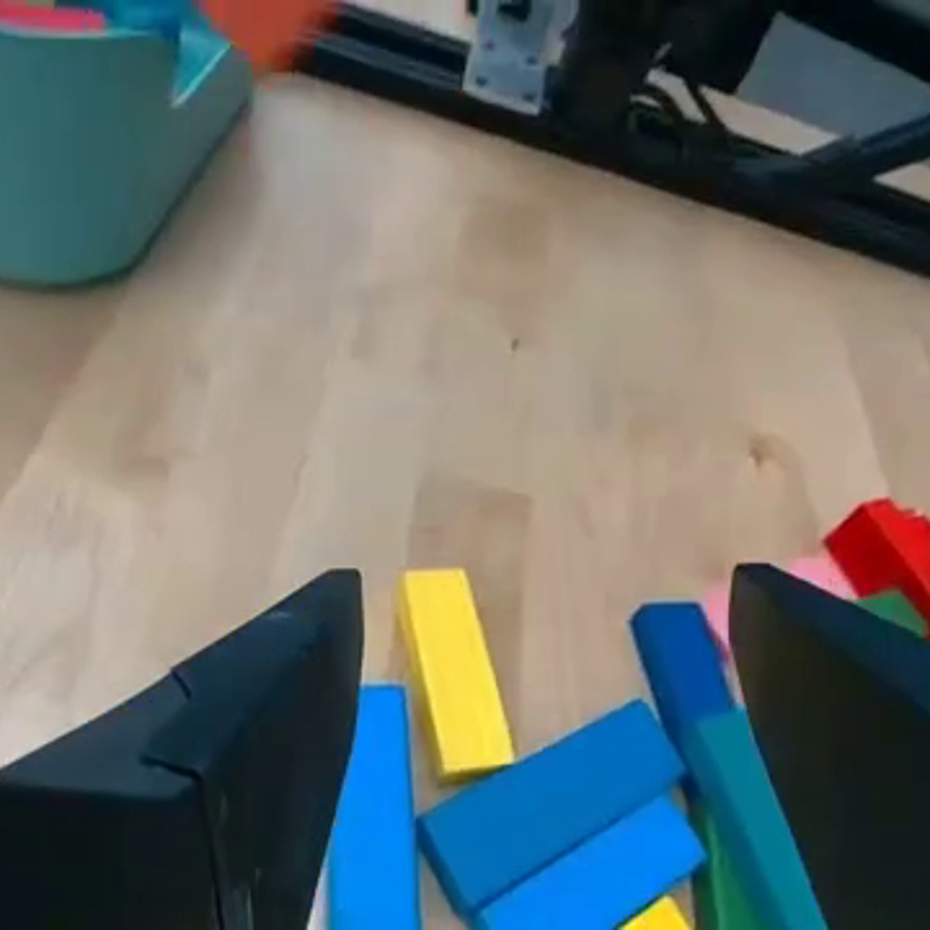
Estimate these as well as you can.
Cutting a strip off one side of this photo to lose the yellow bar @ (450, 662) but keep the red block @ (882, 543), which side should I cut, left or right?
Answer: left
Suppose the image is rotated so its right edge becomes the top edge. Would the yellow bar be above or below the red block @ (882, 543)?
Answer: below
